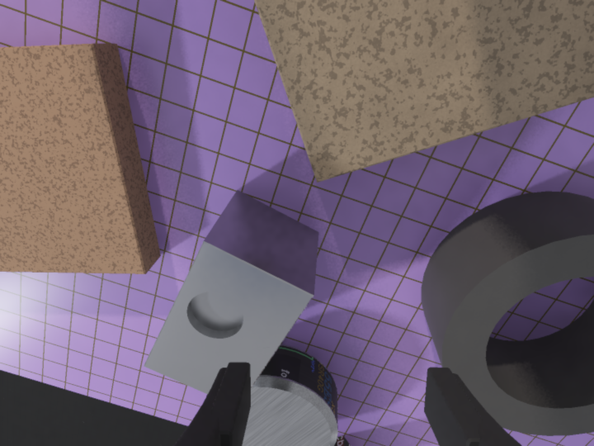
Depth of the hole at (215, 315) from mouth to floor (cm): 0.5
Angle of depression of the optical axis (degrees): 65
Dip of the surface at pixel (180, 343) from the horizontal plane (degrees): 0
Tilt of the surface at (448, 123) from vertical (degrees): 90
